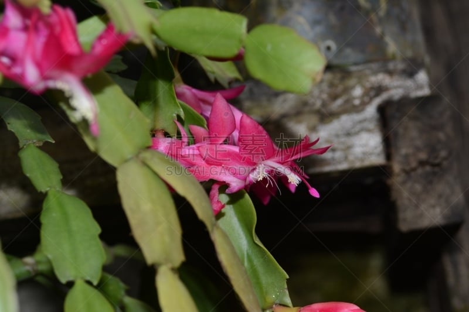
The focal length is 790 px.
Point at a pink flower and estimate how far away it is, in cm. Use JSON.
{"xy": [238, 155], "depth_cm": 29.1}
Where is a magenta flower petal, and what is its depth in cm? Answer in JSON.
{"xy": [220, 120], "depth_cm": 28.7}
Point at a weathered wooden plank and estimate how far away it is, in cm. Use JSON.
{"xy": [424, 163], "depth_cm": 44.4}
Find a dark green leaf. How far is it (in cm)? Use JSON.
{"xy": [253, 250], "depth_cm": 29.5}
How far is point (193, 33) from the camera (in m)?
0.255
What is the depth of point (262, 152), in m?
0.292
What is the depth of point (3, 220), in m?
0.434
